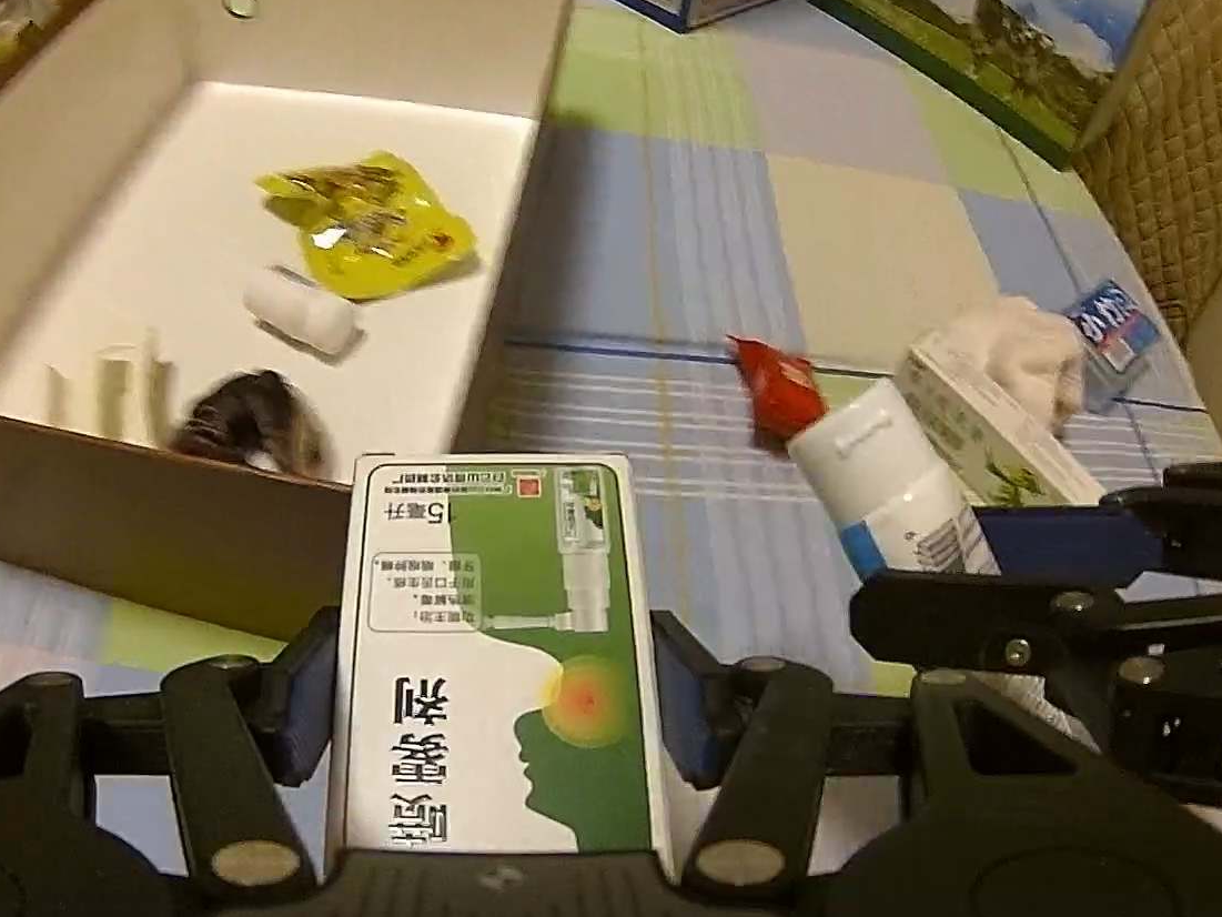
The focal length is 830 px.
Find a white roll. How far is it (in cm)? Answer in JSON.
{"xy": [299, 309], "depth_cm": 34.5}
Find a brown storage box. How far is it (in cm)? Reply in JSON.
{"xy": [188, 510], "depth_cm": 21.0}
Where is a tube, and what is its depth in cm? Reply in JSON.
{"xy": [876, 477], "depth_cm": 15.1}
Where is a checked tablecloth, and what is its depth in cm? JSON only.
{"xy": [855, 221], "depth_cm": 44.9}
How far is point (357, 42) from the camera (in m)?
0.443
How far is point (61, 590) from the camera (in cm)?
28.1
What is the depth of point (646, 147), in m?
0.469
